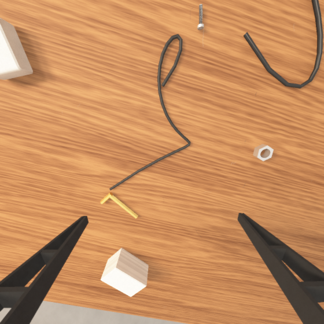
How far into the scene is the block at pixel 125,273, counting from the camera? No need to be exact.
8 inches

Distance of the nut at pixel 266,153 from the lens? No need to be exact.
6 inches

Relative to the camera, is the bolt at pixel 201,24 farther off than the hex key at pixel 119,203? (yes/no)
No

Depth check: which is nearer the camera, the spot at pixel 7,122 or the spot at pixel 131,261?
The spot at pixel 7,122

the camera and the spot at pixel 53,46 less than 2.3 inches apart? (yes/no)
No

how far away is the spot at pixel 114,315 from the camera in this shot
No need to be exact.
15 inches

What's the distance to the spot at pixel 296,84 from the camera position? No need to be exact.
5 inches

